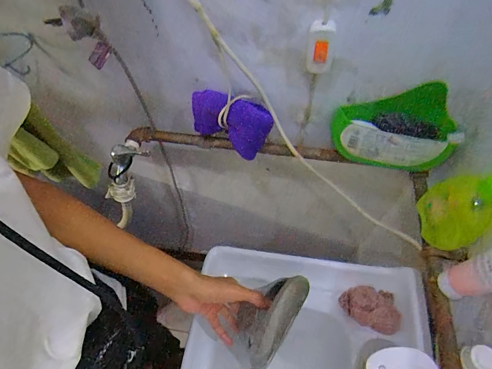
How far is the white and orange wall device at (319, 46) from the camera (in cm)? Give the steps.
Edges: (321, 19), (314, 74)
True size ≈ 7.4 cm
Apparent size = √((321 − 314)² + (74 − 19)²) = 55 px
Focal length ≈ 300 px
Depth = focal length × true size ÷ apparent size = 300 × 7.4 ÷ 55 = 40.4 cm
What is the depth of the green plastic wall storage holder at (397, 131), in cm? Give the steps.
Edges: (337, 151), (453, 119)
True size ≈ 19.0 cm
Apparent size = √((453 − 337)² + (151 − 119)²) = 120 px
Depth = focal length × true size ÷ apparent size = 300 × 19.0 ÷ 120 = 47.5 cm
